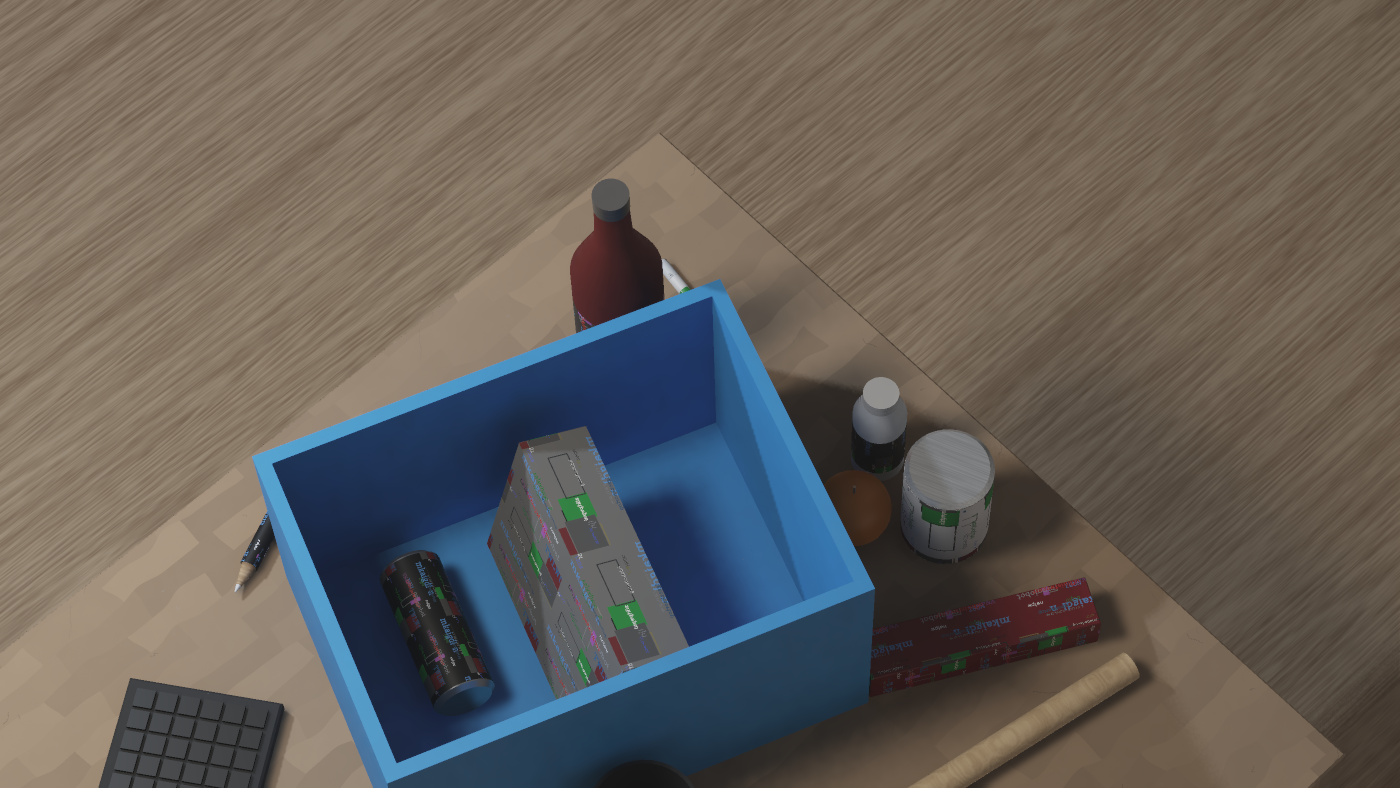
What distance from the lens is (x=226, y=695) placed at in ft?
9.414

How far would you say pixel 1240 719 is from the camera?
9.375 feet

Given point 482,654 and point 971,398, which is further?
point 971,398

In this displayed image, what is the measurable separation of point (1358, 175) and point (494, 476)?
1637mm

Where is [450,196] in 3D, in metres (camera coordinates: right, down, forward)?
(-0.300, -0.238, 4.202)

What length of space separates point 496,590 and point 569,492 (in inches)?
6.92

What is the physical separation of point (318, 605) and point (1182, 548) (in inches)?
60.37

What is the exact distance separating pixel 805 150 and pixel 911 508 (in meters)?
1.410

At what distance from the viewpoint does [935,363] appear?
408.1 cm

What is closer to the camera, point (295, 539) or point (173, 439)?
point (295, 539)

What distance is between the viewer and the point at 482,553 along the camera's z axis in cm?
293.8

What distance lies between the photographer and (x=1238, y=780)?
2832 millimetres

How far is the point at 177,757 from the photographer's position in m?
2.841

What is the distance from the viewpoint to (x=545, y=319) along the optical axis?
10.000ft

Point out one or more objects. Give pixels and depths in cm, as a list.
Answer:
- can (436,633): 284.6 cm
- bottle (879,429): 289.1 cm

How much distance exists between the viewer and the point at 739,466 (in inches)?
116.70

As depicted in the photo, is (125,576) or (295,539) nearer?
(295,539)

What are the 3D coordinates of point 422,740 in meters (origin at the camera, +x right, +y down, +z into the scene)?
(-0.227, 0.283, 2.859)
